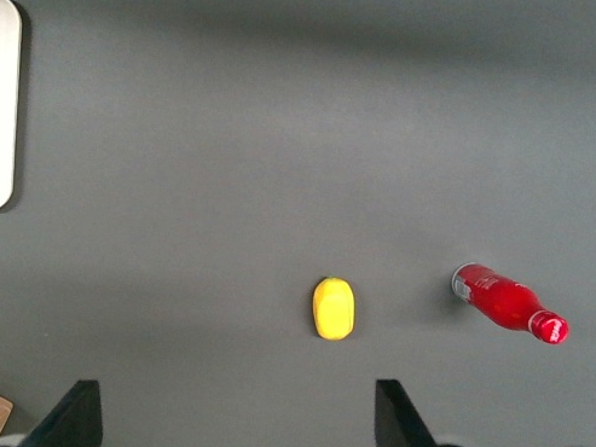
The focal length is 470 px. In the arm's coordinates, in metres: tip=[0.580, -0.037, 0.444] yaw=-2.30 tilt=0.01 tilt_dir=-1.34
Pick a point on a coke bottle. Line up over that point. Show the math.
Coke bottle: at (509, 302)
Where the gripper would land: (253, 229)
Offset right in the image ~ 0.267 m
Offset up in the image ~ -0.070 m
Image right, in the arm's axes = (cos(yaw), sin(yaw)) = (cos(-2.30), sin(-2.30)) = (-0.666, -0.746)
Image up, in the arm's axes = (-sin(yaw), cos(yaw)) = (0.746, -0.666)
Move = offset right * image right + offset up * image up = 0.267 * (-0.666, -0.746) + (-0.070) * (0.746, -0.666) = (-0.230, -0.153) m
Goal = tip + move = (0.580, -0.037) + (-0.230, -0.153) = (0.350, -0.190) m
Length of the move = sqrt((-0.230)**2 + (-0.153)**2) = 0.276 m
Lined up before the move (within 0.02 m)? 0.276 >= 0.02, so no
